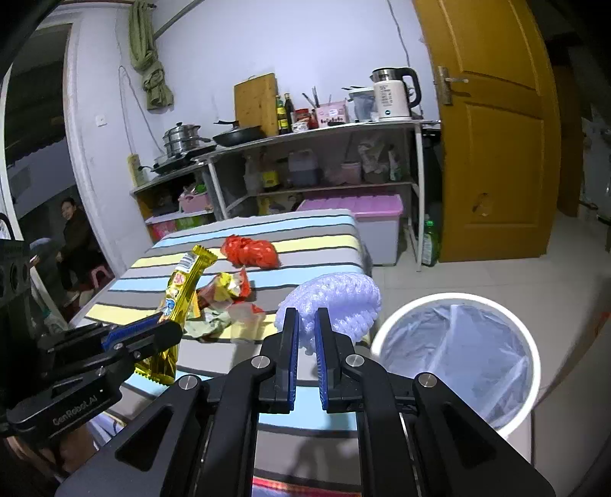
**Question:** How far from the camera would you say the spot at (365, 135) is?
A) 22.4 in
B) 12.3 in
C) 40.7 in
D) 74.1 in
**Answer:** C) 40.7 in

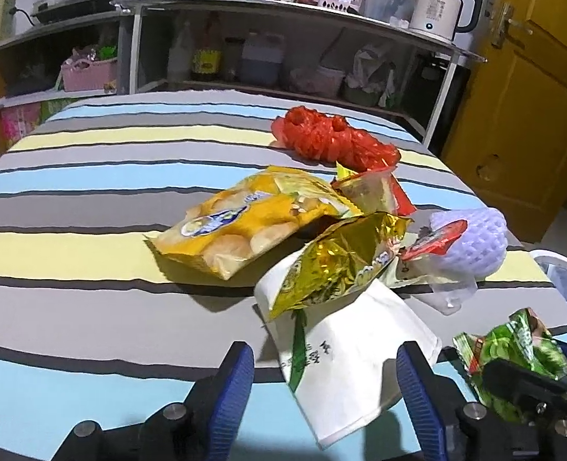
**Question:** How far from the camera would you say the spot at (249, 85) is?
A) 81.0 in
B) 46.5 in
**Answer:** B) 46.5 in

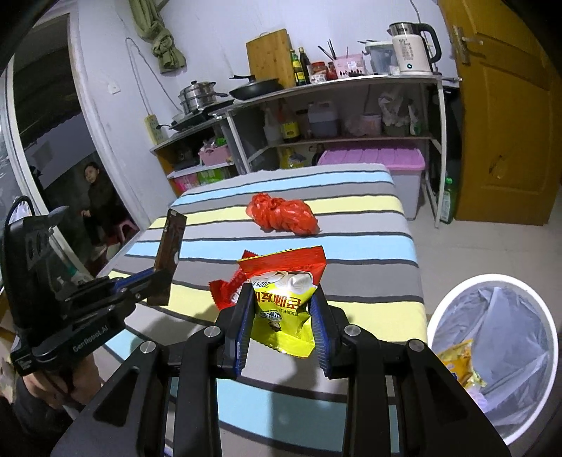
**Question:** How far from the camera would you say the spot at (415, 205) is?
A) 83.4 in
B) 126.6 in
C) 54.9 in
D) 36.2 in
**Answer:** D) 36.2 in

